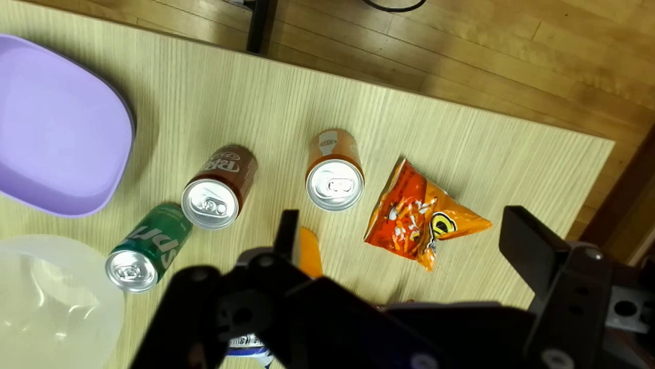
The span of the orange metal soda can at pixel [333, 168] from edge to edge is 5.2 cm.
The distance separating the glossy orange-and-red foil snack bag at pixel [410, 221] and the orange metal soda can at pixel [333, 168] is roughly 14.2 cm.
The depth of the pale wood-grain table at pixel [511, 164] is 44.7 cm.
